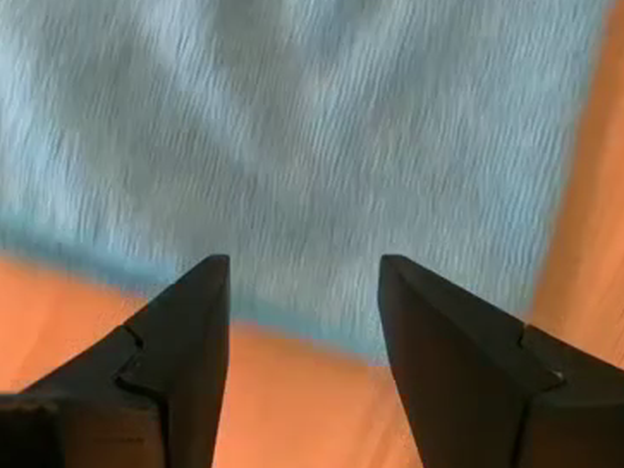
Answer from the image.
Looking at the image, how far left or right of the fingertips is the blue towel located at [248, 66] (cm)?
1.4 centimeters to the left

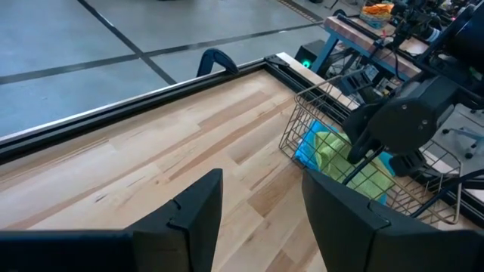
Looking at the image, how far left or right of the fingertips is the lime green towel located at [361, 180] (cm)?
19.6 centimeters to the right

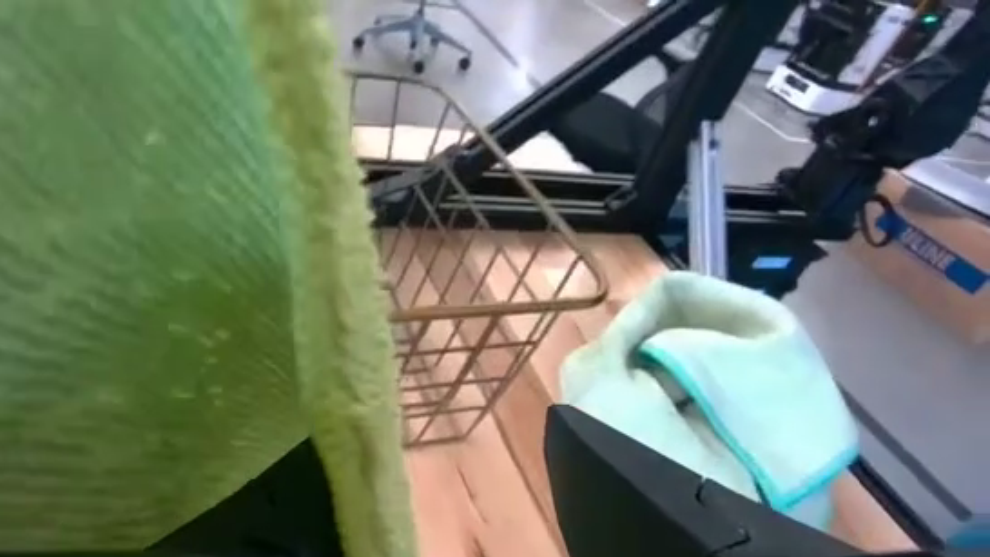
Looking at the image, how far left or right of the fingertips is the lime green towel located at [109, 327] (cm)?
5.0 centimeters to the left

